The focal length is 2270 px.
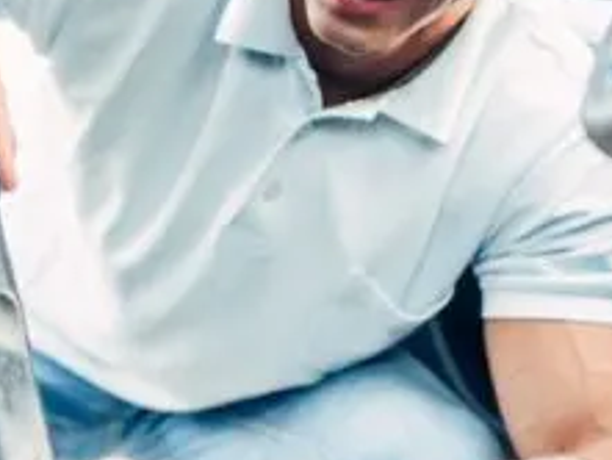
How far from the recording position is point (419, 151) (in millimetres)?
1497

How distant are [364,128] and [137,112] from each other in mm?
156

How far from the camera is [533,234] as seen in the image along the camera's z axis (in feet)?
4.88

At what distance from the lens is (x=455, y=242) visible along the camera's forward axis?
1.50m

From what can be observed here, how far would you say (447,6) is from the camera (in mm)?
1467

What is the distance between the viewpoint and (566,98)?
1.53 metres

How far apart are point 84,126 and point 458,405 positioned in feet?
1.04

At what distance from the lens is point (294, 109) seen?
149 centimetres

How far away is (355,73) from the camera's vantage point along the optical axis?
4.97ft

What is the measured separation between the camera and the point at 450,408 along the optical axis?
1514mm

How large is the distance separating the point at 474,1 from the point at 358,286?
0.69 ft

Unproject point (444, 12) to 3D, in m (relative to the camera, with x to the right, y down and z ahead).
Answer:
(0.09, -0.14, 1.48)

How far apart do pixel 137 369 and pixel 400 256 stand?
0.19 meters

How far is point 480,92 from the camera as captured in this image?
4.96 ft

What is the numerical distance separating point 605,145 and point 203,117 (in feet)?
1.95

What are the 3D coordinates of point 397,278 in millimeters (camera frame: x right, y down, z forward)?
(60, 32, 1492)

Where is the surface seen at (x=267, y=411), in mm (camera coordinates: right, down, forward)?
(-26, 121, 1513)

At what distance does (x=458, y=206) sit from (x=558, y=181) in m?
0.07
